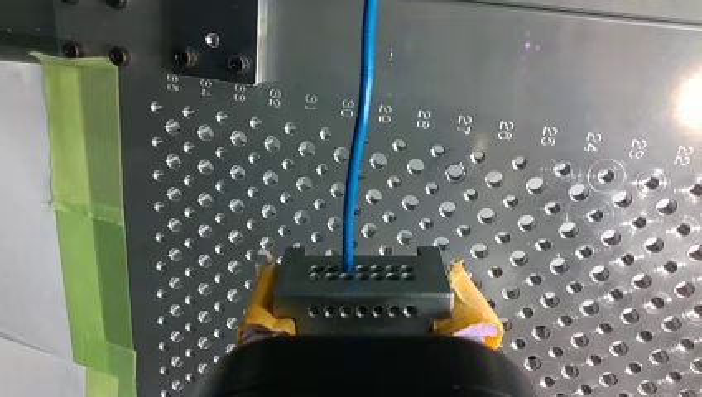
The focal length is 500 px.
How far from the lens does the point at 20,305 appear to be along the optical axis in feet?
1.173

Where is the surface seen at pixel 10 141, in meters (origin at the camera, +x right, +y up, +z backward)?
(-0.215, 0.045, -0.314)

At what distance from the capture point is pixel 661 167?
0.233 m

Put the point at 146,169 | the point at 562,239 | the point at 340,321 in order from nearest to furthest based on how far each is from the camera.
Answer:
the point at 340,321 → the point at 562,239 → the point at 146,169

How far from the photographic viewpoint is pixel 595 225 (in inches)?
9.77

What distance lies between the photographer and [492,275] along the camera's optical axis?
27.0 cm

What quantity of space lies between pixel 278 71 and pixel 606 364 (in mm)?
234

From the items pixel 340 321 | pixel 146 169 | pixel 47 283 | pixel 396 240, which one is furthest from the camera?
pixel 47 283

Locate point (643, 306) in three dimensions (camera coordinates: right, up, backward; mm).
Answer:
(148, -48, -255)

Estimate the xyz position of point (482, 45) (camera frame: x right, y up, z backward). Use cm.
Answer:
(6.1, 7.8, -23.4)

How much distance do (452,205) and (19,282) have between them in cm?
30.5

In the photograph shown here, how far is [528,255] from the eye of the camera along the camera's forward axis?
10.26 inches

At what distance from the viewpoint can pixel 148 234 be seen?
1.024 ft

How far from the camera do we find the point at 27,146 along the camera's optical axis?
1.024 ft

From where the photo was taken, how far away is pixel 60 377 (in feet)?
1.222

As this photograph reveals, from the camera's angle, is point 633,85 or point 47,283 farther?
point 47,283

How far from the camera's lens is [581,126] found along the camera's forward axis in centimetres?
23.5

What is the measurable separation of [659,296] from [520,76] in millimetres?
131

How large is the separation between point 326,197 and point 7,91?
0.208m

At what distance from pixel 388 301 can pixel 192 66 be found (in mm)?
204

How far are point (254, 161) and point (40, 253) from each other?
174mm

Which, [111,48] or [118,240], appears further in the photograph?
[118,240]
